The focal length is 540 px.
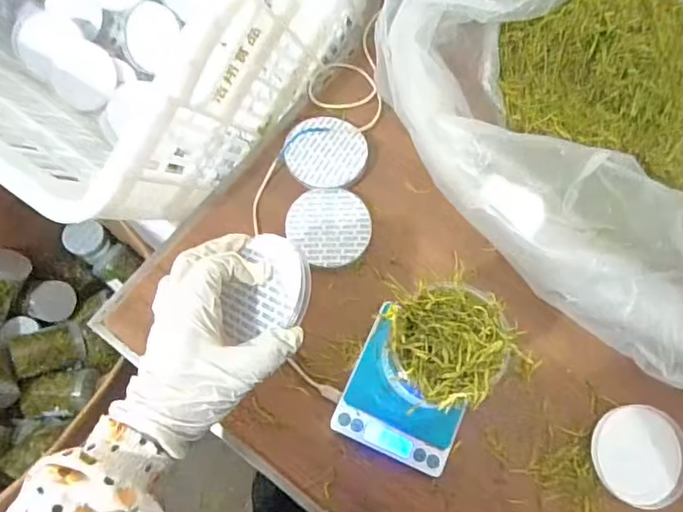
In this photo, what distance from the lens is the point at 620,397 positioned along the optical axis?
0.497 m

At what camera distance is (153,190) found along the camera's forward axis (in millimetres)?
508

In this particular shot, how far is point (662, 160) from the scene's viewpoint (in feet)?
1.858

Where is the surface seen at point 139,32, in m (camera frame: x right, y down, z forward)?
(-0.259, -0.288, 0.710)

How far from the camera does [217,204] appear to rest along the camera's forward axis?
0.553 metres

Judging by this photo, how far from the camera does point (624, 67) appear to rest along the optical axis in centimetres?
55.3

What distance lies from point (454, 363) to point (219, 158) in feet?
1.083

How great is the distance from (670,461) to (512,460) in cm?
14.1

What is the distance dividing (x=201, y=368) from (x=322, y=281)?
0.680 ft

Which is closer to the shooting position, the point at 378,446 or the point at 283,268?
the point at 283,268

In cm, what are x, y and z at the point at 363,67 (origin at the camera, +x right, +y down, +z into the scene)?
(2.5, -21.3, 61.5)

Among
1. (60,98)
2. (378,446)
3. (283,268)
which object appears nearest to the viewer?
(283,268)

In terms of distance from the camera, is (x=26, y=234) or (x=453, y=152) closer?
(x=453, y=152)

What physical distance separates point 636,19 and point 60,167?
0.586 m

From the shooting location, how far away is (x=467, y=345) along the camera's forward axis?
36.8 centimetres

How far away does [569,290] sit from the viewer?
1.582 feet

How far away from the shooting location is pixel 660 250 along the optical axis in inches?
17.72

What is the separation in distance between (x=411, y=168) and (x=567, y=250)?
0.588 ft

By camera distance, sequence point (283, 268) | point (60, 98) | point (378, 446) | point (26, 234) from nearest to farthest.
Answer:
point (283, 268), point (378, 446), point (60, 98), point (26, 234)

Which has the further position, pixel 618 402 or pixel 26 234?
pixel 26 234

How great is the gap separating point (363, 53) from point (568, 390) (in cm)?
42.0

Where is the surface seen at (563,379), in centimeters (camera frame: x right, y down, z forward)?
(20.6, 11.5, 49.7)

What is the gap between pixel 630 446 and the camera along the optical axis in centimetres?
47.6
